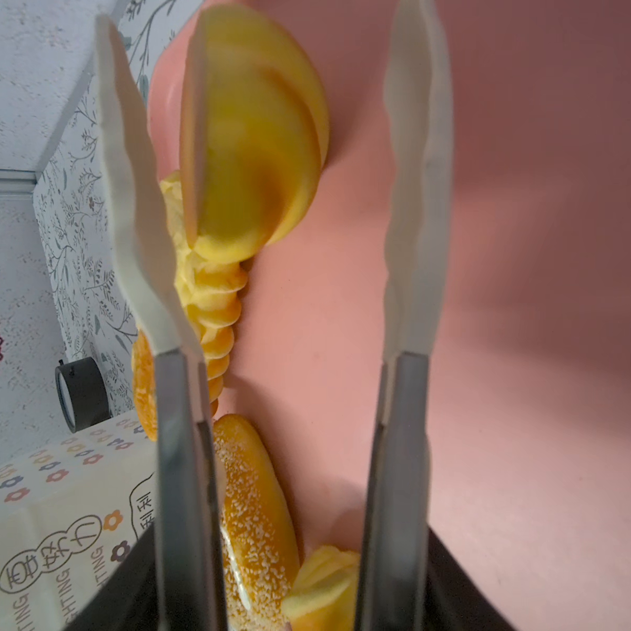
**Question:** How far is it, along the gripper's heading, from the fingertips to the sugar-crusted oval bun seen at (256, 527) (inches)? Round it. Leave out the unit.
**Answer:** 2

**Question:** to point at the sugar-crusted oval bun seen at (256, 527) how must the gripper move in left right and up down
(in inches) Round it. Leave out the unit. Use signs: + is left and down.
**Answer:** (1, 3)

